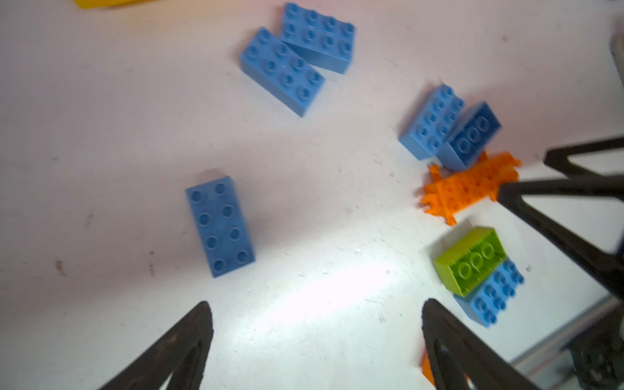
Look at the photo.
From the camera's viewpoint, the farther of the point at (305, 304) and the point at (427, 51) is the point at (427, 51).
From the lens, the point at (269, 307) is about 182 millimetres away.
The 3D distance between the point at (305, 304) and the point at (367, 324) comes to 62 millimetres.
The camera is separated from the point at (311, 174) by 195 millimetres.
The camera depth at the point at (264, 142) is 187 millimetres.
From the viewpoint of this photo, the point at (367, 324) is 200 millimetres away.
The camera sees the point at (370, 99) at a depth of 212 millimetres.
